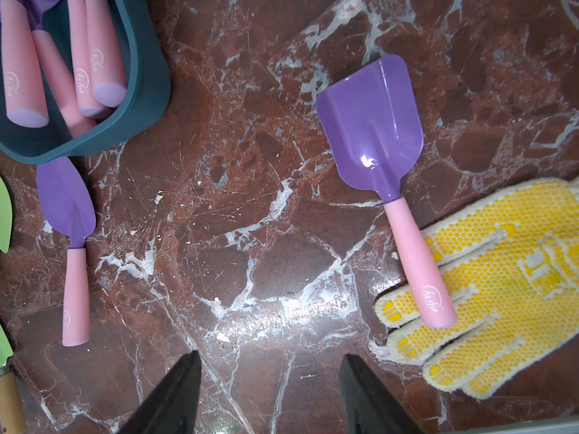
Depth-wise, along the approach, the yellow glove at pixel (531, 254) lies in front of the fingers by 0.103 metres.
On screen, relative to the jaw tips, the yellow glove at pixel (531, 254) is higher.
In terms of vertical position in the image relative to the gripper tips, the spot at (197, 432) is further down.
